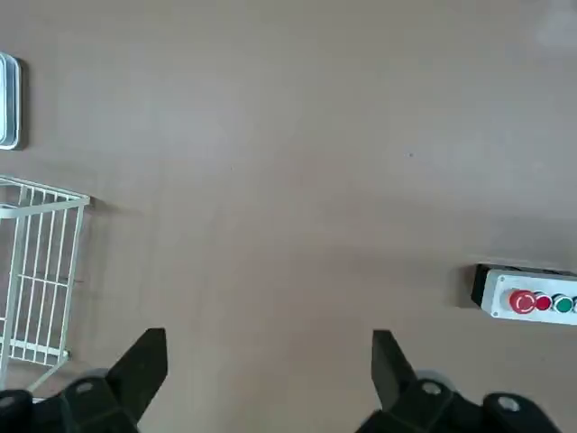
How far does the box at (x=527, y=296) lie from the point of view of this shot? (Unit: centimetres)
53.2 centimeters.
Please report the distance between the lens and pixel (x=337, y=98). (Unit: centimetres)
56.9 centimeters.
